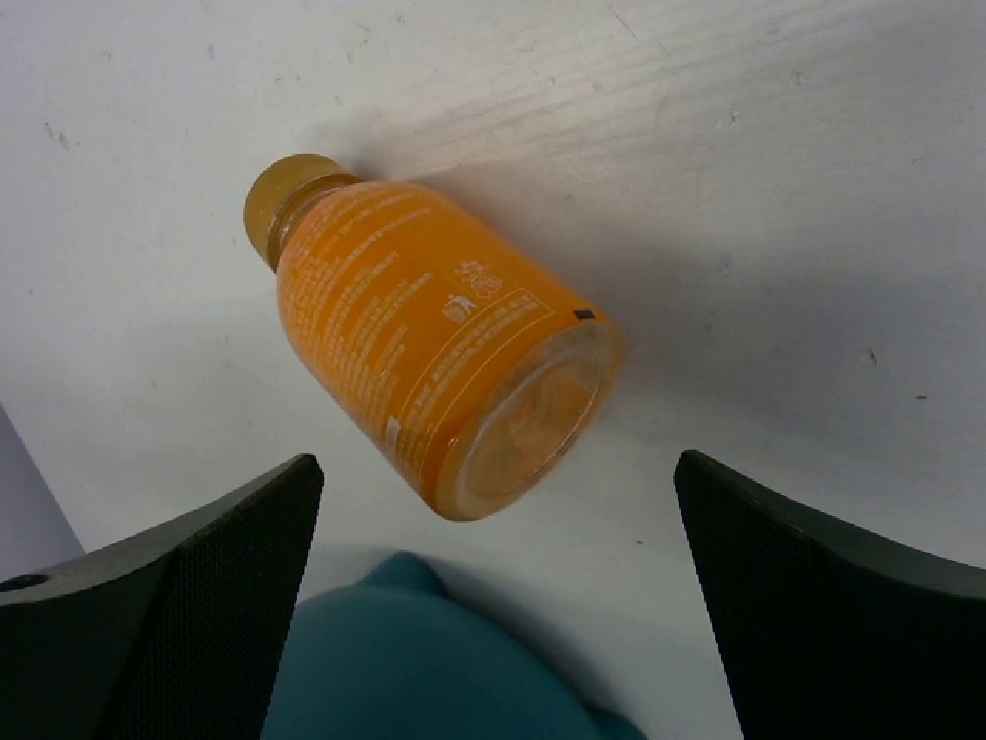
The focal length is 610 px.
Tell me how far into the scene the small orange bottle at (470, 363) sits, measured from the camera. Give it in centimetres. around 12.4 cm
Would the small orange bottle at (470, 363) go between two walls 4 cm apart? no
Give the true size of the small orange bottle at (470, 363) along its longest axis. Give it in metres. around 0.118 m
